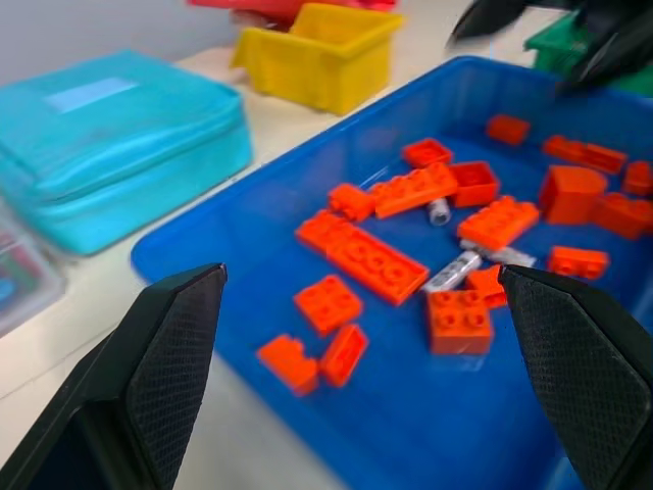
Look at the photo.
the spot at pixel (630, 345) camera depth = 6 centimetres
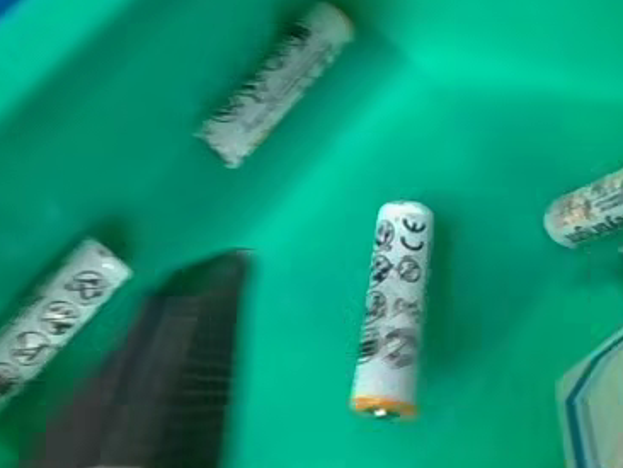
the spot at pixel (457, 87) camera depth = 18 centimetres
